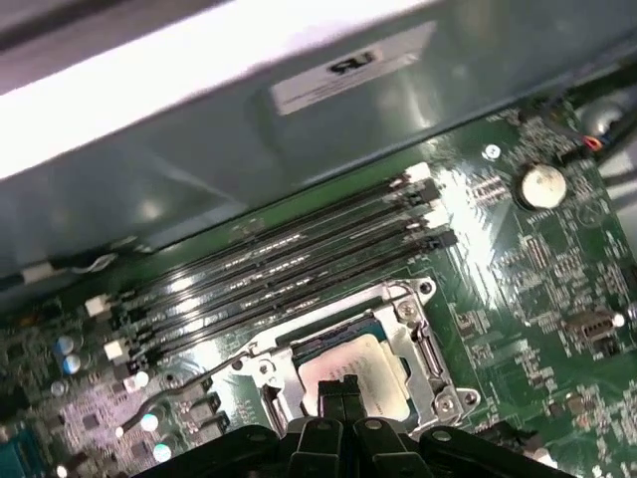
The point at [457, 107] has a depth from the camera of 14.6 cm.
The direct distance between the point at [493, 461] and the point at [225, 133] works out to 9.8 cm.
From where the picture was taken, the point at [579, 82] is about 19.5 cm away.
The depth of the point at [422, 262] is 18.3 cm.
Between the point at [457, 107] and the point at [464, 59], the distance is 5.6 cm.
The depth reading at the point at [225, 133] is 8.1 cm.
